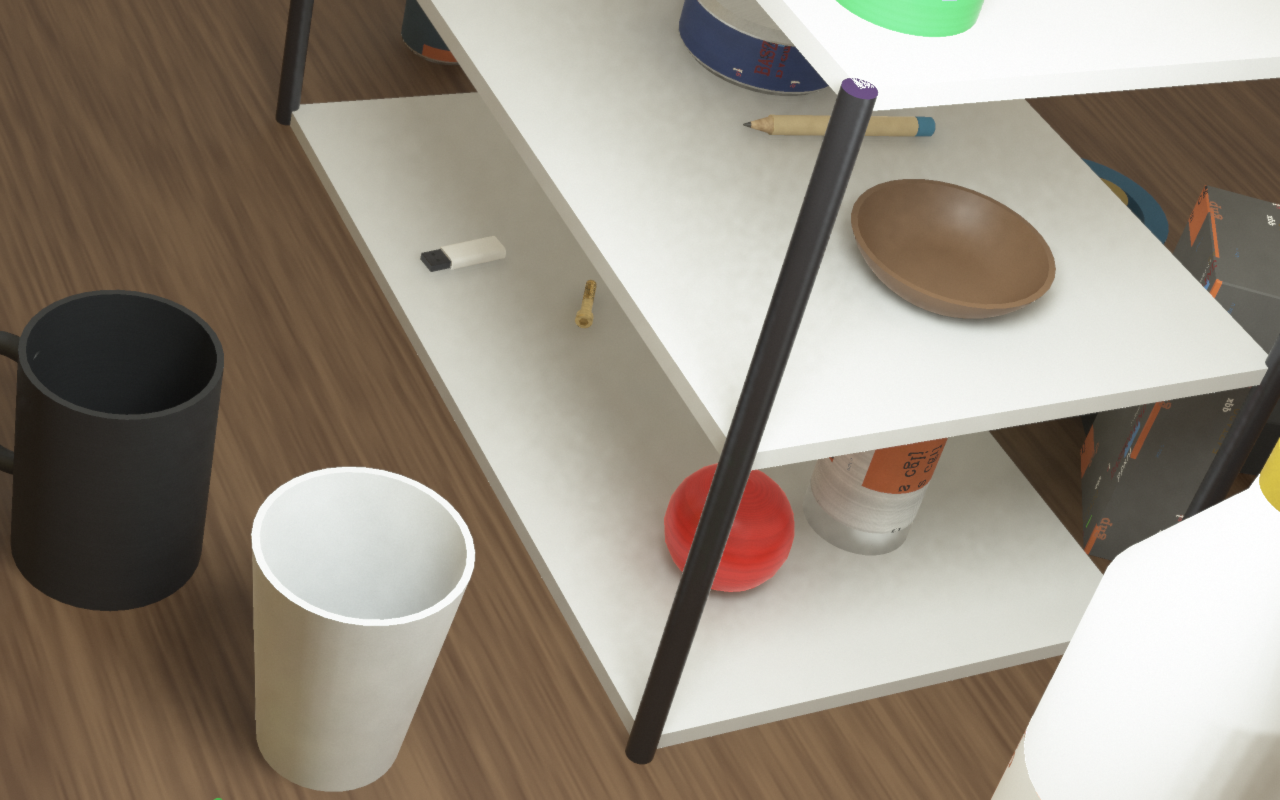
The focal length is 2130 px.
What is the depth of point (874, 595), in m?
1.016
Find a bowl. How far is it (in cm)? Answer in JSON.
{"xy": [951, 248], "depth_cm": 94.5}
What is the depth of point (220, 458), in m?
1.005
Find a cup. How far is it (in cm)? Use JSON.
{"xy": [339, 665], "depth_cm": 80.8}
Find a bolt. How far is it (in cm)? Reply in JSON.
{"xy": [586, 306], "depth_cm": 112.7}
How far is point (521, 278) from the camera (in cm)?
114.6
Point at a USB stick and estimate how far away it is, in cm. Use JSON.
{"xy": [464, 254], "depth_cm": 113.9}
